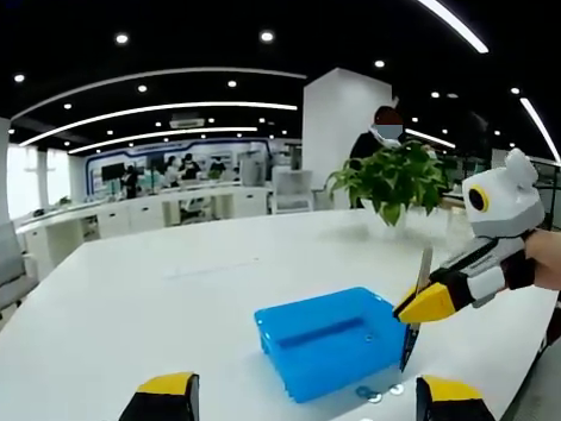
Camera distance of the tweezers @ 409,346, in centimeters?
Close to 17.8 centimeters.
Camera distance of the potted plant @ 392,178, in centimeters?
Close to 67.0 centimeters.
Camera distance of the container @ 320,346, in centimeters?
Close to 28.0 centimeters.
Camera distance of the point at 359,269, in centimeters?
Close to 54.0 centimeters.
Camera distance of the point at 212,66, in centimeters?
Close to 324.7 centimeters.
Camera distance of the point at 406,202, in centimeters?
Close to 69.6 centimeters.
